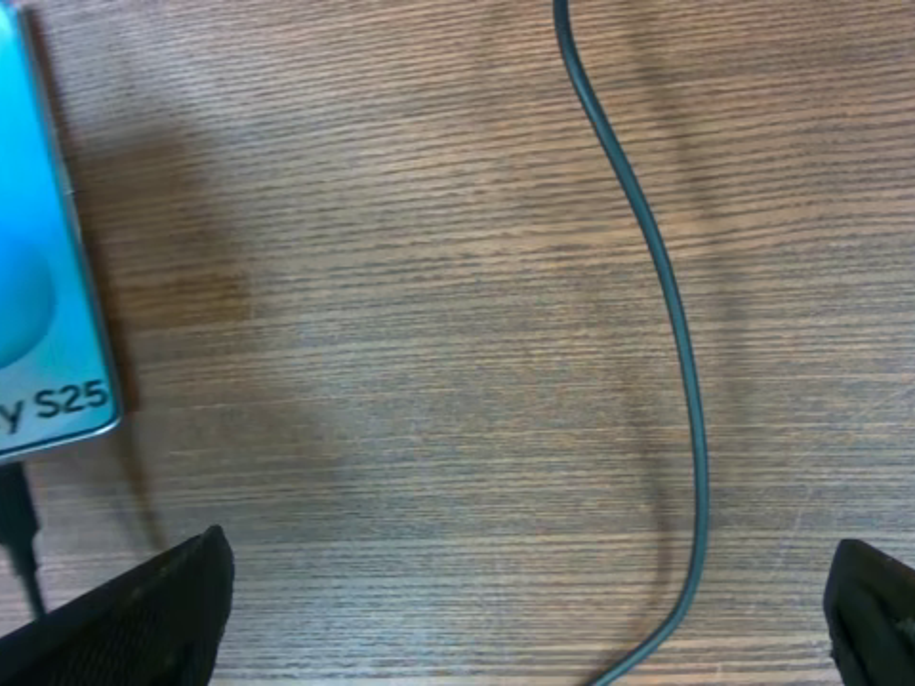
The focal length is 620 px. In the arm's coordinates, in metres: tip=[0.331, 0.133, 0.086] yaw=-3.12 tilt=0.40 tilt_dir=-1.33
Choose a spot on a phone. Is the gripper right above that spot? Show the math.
Phone: pixel (21, 380)
Going straight down, the gripper lands at: (560, 443)
Error right in the picture ≈ -0.171 m
Error up in the picture ≈ 0.018 m
Picture right, in the arm's axes = (cos(yaw), sin(yaw)) = (cos(-3.12), sin(-3.12)) = (-1.000, -0.022)
Picture up, in the arm's axes = (-sin(yaw), cos(yaw)) = (0.022, -1.000)
Move = error right × picture right + error up × picture up = -0.171 × (-1.000, -0.022) + 0.018 × (0.022, -1.000) = (0.171, -0.014) m
Goal = tip + move = (0.331, 0.133) + (0.171, -0.014) = (0.502, 0.119) m
Distance to move = √(0.171² + (-0.014)²) = 0.172 m
Lined up (within 0.02 m)? 0.172 ≥ 0.02, so no
